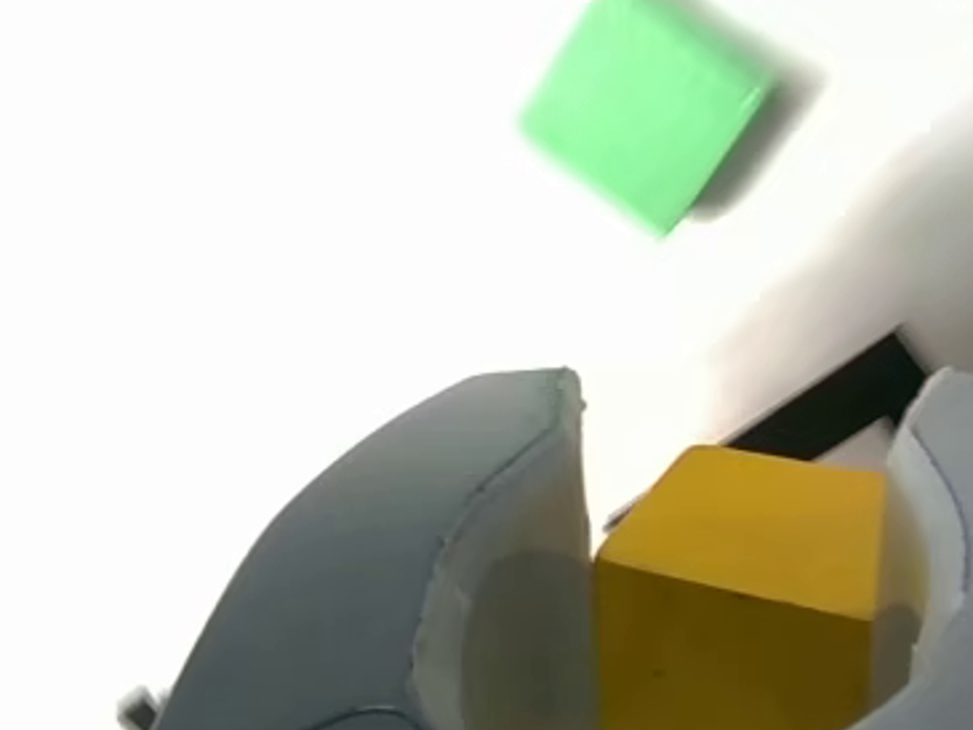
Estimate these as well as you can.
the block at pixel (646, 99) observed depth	22.8 centimeters.
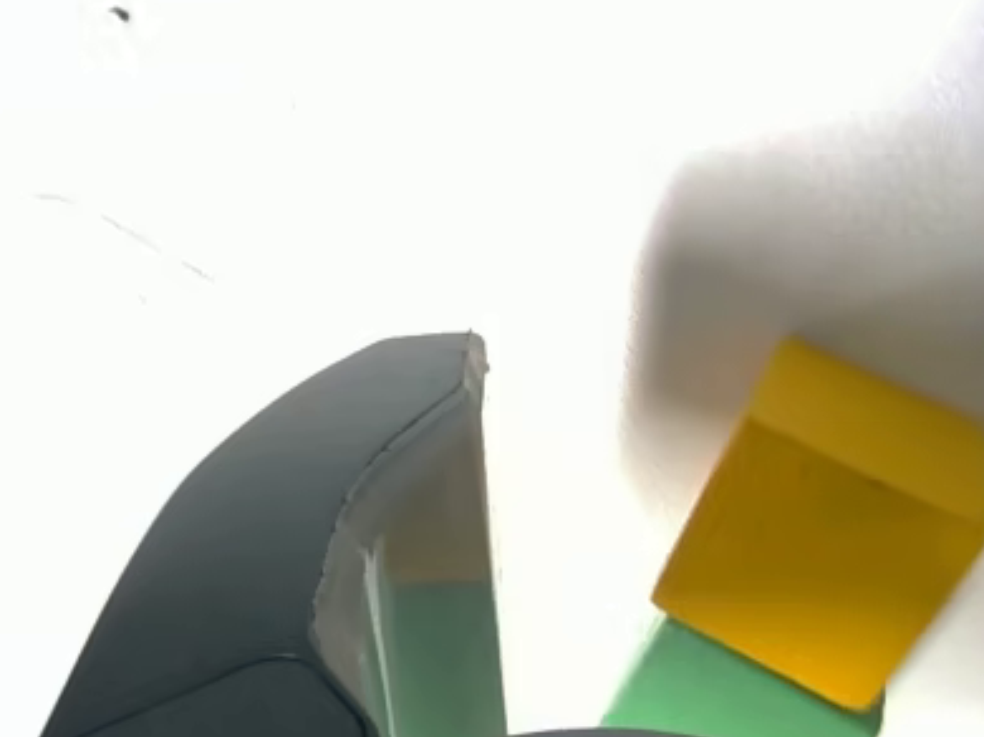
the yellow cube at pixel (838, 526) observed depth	15.3 centimeters.
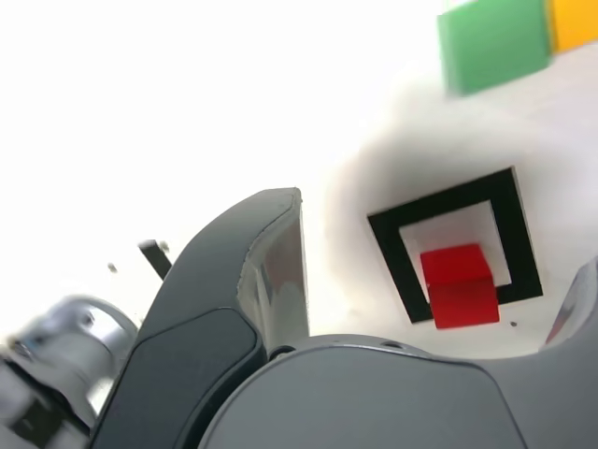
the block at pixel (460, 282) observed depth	22.7 centimeters.
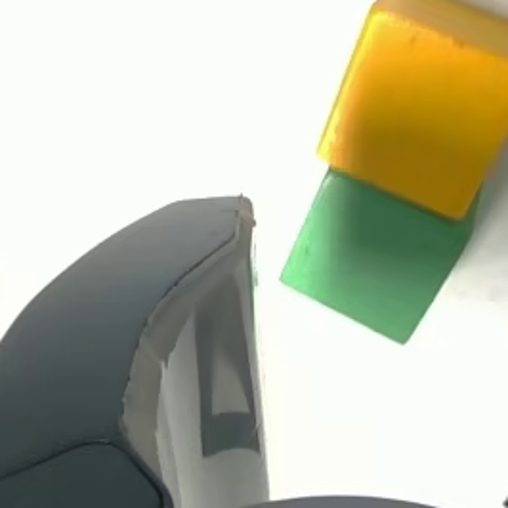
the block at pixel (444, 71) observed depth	17.0 centimeters.
